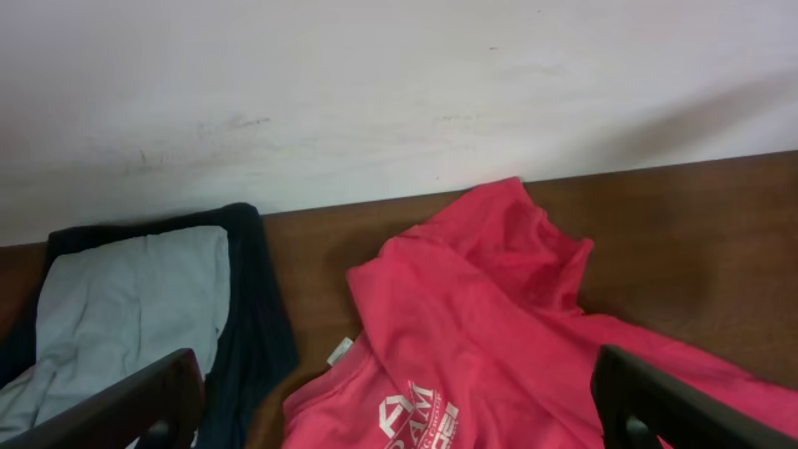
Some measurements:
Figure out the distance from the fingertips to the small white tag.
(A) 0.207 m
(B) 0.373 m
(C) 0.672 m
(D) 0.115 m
(B) 0.373 m

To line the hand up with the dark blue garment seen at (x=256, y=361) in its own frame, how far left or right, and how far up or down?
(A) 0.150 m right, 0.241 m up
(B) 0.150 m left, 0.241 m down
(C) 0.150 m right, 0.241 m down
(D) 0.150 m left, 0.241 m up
(B) 0.150 m left, 0.241 m down

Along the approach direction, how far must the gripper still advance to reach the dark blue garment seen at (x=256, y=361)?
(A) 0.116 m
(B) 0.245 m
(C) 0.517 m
(B) 0.245 m

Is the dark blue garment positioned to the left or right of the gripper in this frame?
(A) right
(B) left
(B) left

